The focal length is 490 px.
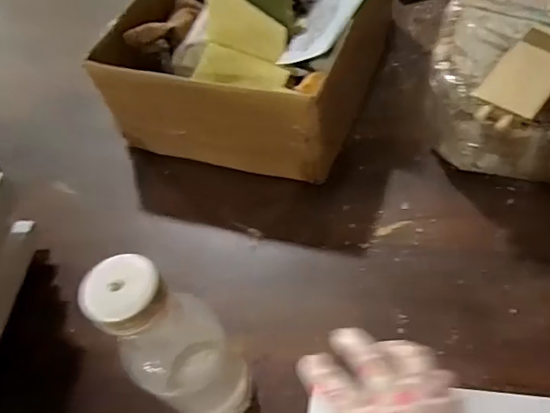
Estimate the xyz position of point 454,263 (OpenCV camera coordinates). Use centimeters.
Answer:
(17.1, 5.4, 45.0)

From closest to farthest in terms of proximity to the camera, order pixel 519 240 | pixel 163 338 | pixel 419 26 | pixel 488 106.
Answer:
pixel 163 338
pixel 488 106
pixel 519 240
pixel 419 26

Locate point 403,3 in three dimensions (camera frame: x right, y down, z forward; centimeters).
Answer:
(17.8, -27.8, 67.4)

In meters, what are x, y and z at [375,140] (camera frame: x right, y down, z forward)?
(0.115, -0.074, 0.551)

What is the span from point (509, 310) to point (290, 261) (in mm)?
206

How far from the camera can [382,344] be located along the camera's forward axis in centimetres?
34.1

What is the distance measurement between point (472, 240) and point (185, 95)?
0.306m

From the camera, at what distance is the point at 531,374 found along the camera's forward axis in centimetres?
38.5

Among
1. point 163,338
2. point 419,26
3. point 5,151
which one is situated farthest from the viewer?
point 5,151

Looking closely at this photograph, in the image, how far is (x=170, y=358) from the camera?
324 millimetres

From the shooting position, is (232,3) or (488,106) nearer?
(488,106)

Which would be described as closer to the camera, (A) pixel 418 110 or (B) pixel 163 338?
(B) pixel 163 338

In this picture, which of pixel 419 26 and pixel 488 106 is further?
pixel 419 26

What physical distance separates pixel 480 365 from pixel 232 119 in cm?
31.7

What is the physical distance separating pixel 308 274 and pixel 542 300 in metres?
0.214

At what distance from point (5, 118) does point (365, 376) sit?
1.053m

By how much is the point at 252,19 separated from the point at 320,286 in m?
0.302

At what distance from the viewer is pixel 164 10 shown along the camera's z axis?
57.5 centimetres

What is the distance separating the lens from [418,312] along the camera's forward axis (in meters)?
0.433

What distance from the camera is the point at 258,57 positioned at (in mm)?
540

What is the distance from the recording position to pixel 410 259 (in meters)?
0.462

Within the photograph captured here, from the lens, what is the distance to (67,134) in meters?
1.273

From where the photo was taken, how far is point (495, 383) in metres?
0.386
